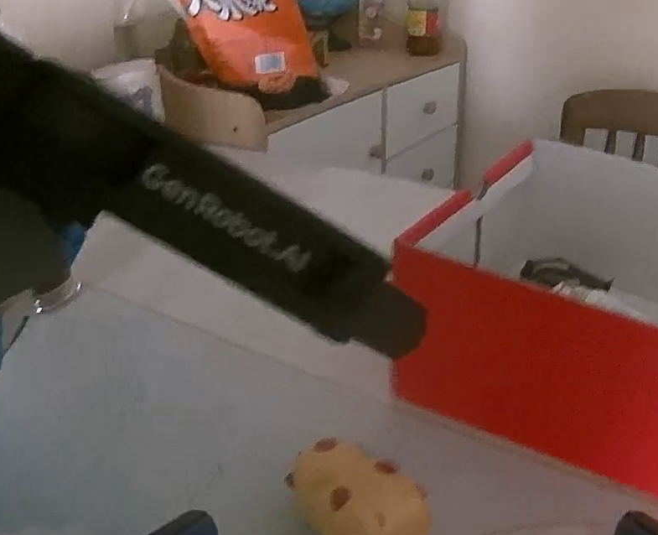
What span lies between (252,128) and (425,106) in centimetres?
44.7

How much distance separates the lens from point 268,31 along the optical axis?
0.760 meters

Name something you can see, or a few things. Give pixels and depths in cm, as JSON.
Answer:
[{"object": "toy", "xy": [362, 512], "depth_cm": 24.5}, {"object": "box", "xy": [643, 420], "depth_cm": 26.9}]

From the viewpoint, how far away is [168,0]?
2.707 ft

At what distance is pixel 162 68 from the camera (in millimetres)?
822

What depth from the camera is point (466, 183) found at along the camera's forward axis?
1.327 m

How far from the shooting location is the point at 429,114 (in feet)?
3.717

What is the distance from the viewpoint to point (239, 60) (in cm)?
80.5

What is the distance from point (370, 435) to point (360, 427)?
1.0 cm

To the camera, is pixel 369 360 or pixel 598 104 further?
pixel 598 104

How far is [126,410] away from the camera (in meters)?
0.380

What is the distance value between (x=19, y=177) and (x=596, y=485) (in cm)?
30.8

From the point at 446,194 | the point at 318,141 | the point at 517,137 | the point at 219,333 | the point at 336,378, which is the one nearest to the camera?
the point at 336,378

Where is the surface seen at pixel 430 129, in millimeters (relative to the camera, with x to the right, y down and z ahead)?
(185, -265, 1156)

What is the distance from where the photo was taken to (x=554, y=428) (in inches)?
12.07

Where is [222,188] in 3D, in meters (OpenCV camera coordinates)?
(-0.020, -0.015, 0.113)

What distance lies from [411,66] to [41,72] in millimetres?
1056

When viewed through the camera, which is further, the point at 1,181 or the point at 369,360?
the point at 369,360
